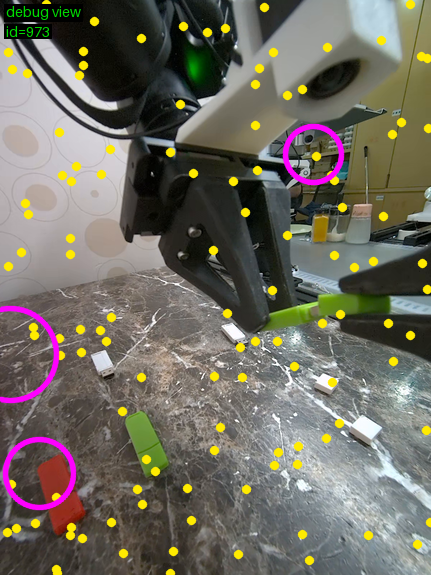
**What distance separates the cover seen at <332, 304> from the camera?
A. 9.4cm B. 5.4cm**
A.

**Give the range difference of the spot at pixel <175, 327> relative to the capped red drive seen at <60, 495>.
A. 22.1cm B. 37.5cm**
A.

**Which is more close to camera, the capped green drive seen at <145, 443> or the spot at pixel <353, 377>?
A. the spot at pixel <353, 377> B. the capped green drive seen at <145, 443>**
B.

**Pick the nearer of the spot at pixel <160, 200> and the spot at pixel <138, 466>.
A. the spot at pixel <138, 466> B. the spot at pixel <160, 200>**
B.

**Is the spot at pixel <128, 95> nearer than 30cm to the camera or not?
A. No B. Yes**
B.

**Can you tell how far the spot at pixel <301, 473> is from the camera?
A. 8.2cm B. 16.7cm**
B.

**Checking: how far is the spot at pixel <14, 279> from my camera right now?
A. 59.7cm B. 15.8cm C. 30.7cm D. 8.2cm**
A.

